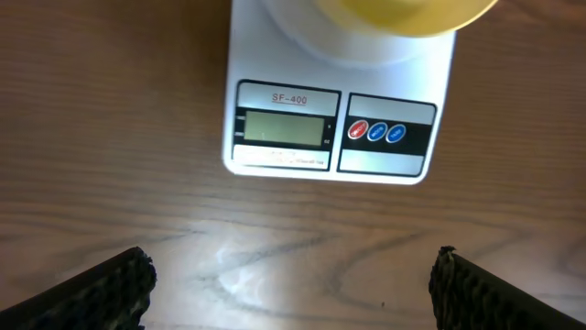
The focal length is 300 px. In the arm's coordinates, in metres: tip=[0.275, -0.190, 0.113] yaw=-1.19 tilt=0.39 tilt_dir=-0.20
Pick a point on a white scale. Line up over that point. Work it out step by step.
White scale: pixel (331, 109)
Where the gripper would land: (255, 189)
Error right in the image ~ 0.049 m
Error up in the image ~ 0.057 m
Image right, in the arm's axes = (cos(yaw), sin(yaw)) = (cos(-1.19), sin(-1.19)) = (0.372, -0.928)
Image up, in the arm's axes = (-sin(yaw), cos(yaw)) = (0.928, 0.372)
Move = error right * image right + error up * image up = 0.049 * (0.372, -0.928) + 0.057 * (0.928, 0.372) = (0.071, -0.024) m
Goal = tip + move = (0.275, -0.190) + (0.071, -0.024) = (0.346, -0.214) m
Length of the move = sqrt(0.071**2 + (-0.024)**2) = 0.075 m
Already lined up (within 0.02 m)? 0.075 >= 0.02, so no
